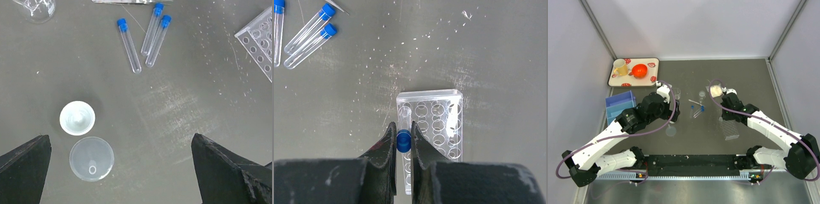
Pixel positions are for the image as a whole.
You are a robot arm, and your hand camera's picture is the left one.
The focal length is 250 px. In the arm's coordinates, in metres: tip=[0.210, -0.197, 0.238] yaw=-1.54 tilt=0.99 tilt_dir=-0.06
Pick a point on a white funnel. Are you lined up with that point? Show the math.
White funnel: at (77, 117)
Where the gripper would land, going straight down: (101, 139)
Gap right in the image ≈ -0.033 m
Gap up in the image ≈ 0.030 m
Image right, in the arm's axes = (cos(yaw), sin(yaw)) = (cos(-1.54), sin(-1.54)) = (0.031, -1.000)
Image up, in the arm's axes = (-sin(yaw), cos(yaw)) = (1.000, 0.031)
Move = gap right × image right + gap up × image up = -0.033 × (0.031, -1.000) + 0.030 × (1.000, 0.031) = (0.029, 0.034) m
Target = tip + move = (0.210, -0.197) + (0.029, 0.034) = (0.239, -0.163) m
Length of the move = √(0.029² + 0.034²) = 0.045 m
Lined up (within 0.02 m)? 0.045 ≥ 0.02, so no
